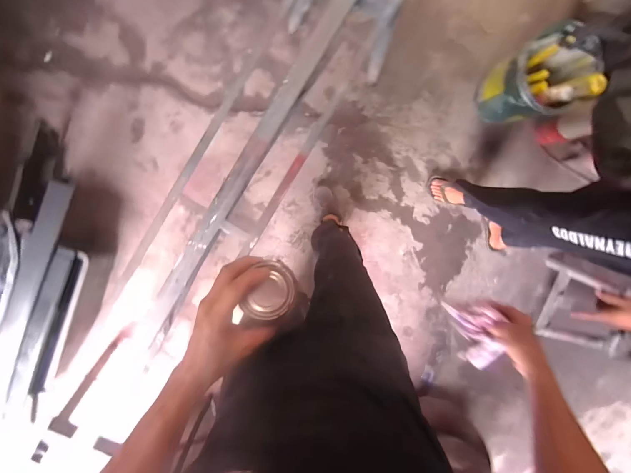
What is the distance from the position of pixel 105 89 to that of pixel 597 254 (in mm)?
1751

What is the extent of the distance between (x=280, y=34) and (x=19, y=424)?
178.3 cm

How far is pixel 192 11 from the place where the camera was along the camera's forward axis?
3.713 feet

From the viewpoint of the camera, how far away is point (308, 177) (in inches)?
48.26

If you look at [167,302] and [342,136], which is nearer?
[167,302]

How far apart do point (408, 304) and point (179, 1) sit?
162.9 centimetres

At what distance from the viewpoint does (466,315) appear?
0.615 metres

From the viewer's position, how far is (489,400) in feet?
4.395

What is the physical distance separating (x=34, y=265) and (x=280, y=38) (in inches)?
49.29

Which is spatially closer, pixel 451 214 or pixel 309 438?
pixel 309 438

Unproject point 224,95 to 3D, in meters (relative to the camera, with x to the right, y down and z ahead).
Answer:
(-0.389, -0.606, 1.198)

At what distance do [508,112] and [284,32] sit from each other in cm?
101.3

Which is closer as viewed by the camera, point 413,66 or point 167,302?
point 167,302

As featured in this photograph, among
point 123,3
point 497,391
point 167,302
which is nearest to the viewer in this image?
point 167,302

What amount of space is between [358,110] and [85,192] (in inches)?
46.94

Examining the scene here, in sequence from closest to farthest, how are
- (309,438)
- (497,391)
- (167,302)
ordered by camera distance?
(309,438) → (167,302) → (497,391)

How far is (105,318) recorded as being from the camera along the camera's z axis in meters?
1.138

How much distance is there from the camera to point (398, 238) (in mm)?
1318

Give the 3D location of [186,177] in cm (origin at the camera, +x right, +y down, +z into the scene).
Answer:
(-34.4, -15.8, 74.6)

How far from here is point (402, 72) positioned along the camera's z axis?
1.260m

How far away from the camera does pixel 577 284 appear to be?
1.302 m

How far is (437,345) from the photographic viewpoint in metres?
1.357

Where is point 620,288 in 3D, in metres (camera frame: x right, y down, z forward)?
(1.215, 0.208, 1.111)
